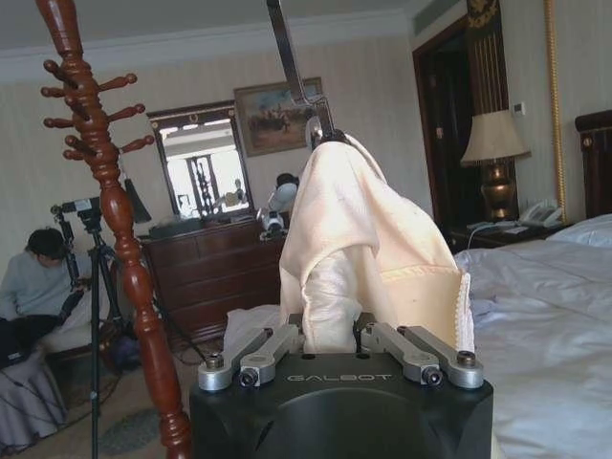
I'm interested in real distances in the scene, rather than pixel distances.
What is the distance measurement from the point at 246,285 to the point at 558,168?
2.353 meters

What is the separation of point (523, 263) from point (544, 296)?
0.771 ft

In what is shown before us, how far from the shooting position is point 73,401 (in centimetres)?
246.0

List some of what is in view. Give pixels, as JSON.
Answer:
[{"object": "clothes hanger", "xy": [331, 137]}]

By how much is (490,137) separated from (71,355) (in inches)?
125.64

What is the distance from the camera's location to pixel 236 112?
3329 millimetres

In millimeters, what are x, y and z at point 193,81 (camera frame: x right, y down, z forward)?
(-990, -1326, 3250)

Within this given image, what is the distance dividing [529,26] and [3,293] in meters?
3.892

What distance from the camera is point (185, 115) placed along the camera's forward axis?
3.210 meters

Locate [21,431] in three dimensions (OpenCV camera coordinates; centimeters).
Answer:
(-154.7, 106.5, 202.3)

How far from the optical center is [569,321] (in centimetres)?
107.4

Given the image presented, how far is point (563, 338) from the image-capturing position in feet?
3.251

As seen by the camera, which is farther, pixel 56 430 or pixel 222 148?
pixel 222 148

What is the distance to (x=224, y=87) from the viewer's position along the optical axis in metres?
3.311

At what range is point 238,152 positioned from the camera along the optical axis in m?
3.357

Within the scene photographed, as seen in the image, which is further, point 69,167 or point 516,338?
point 69,167

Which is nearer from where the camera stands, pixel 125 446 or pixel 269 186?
pixel 125 446

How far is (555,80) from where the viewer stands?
2.227 m
